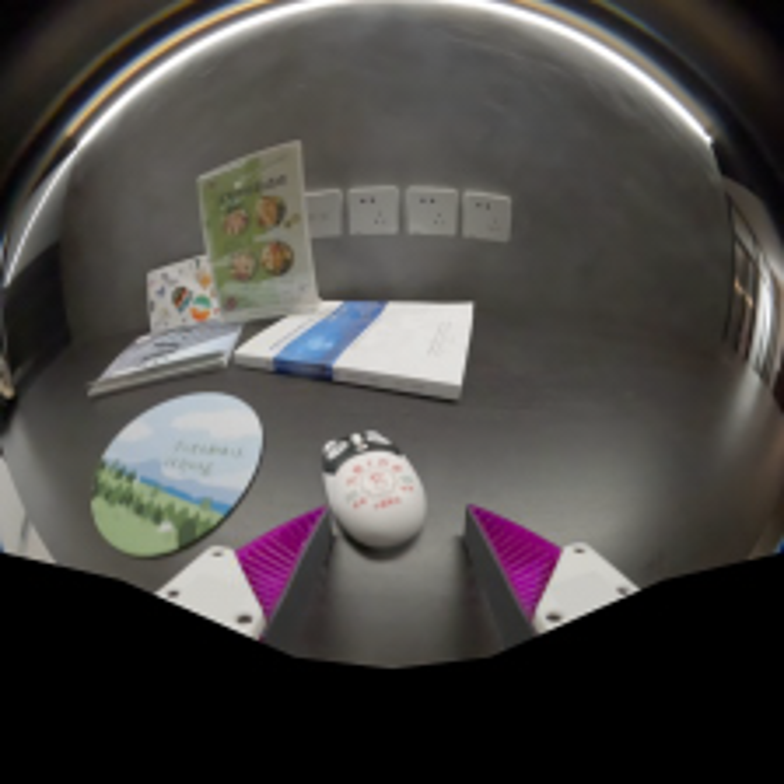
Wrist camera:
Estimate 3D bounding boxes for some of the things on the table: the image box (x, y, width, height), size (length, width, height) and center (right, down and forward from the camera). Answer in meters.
1. white computer mouse: [322, 430, 105, 120], [0.090, 0.057, 0.037], [-0.016, 0.066, 0.201] m

